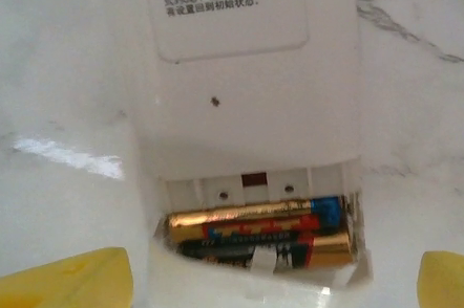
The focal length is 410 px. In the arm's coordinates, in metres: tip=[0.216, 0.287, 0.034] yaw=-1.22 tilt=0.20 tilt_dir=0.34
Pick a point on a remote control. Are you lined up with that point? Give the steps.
Remote control: at (241, 67)
Going straight down, the gripper lands at: (275, 249)
Gap right in the image ≈ -0.007 m
Gap up in the image ≈ 0.046 m
Image right, in the arm's axes = (cos(yaw), sin(yaw)) = (cos(-1.22), sin(-1.22)) = (0.344, -0.939)
Image up, in the arm's axes = (-sin(yaw), cos(yaw)) = (0.939, 0.344)
Move = gap right × image right + gap up × image up = -0.007 × (0.344, -0.939) + 0.046 × (0.939, 0.344) = (0.041, 0.022) m
Goal = tip + move = (0.216, 0.287) + (0.041, 0.022) = (0.257, 0.309) m
Length of the move = √(0.041² + 0.022²) = 0.047 m
Lined up (within 0.02 m)? 0.047 ≥ 0.02, so no
